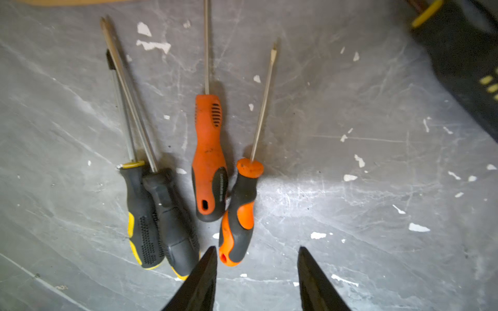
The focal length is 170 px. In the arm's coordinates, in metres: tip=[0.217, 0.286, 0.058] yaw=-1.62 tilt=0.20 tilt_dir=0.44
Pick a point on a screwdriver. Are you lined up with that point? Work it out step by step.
Screwdriver: at (237, 221)
Spot straight below the gripper: (257, 199)
Offset right in the image: about -0.014 m
Offset up in the image: about -0.008 m
Image right, in the arm's axes = (cos(yaw), sin(yaw)) = (cos(-1.62), sin(-1.62)) = (-0.049, -0.999)
Image up, in the arm's axes = (-sin(yaw), cos(yaw)) = (0.999, -0.049)
Move = offset right * image right + offset up * image up = -0.014 * (-0.049, -0.999) + (-0.008) * (0.999, -0.049) = (-0.007, 0.014) m
Target = tip + move = (0.217, 0.286) + (-0.007, 0.014) = (0.210, 0.300) m
Length of the move = sqrt((-0.007)^2 + 0.014^2) = 0.016 m
Lined up (within 0.02 m)? 0.016 < 0.02, so yes
